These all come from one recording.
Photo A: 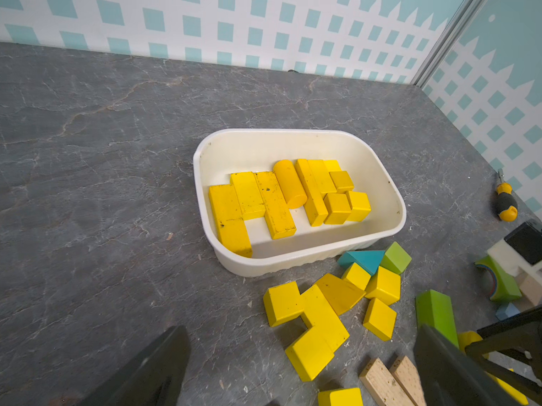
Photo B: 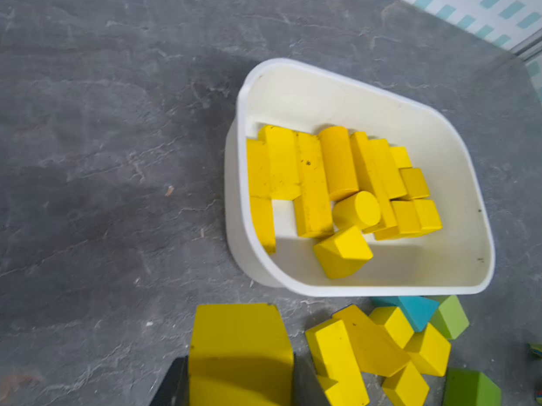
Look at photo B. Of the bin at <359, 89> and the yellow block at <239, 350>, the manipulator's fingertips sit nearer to the yellow block.
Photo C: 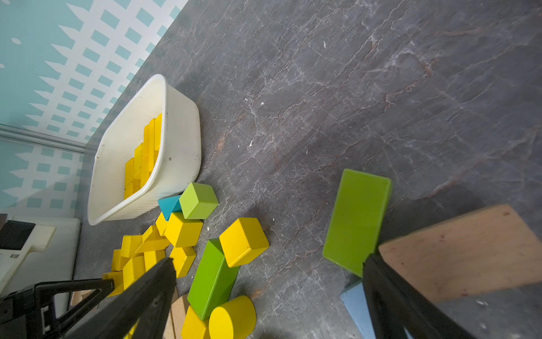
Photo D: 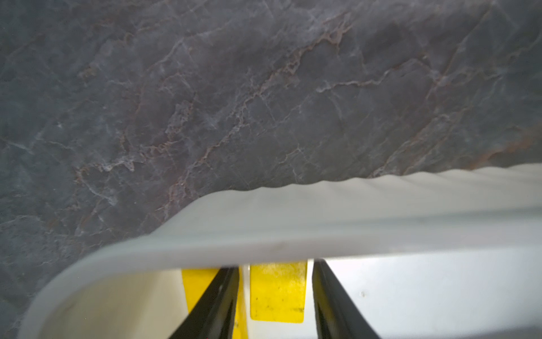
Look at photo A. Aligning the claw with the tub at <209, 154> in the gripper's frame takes 0.102 m left and 0.015 m up.
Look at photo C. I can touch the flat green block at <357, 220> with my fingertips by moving 0.057 m right, 0.005 m up and 0.030 m forward.
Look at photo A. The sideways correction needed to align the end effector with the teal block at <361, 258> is 0.075 m right.
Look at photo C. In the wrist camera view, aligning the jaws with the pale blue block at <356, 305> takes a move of 0.058 m right and 0.045 m down.
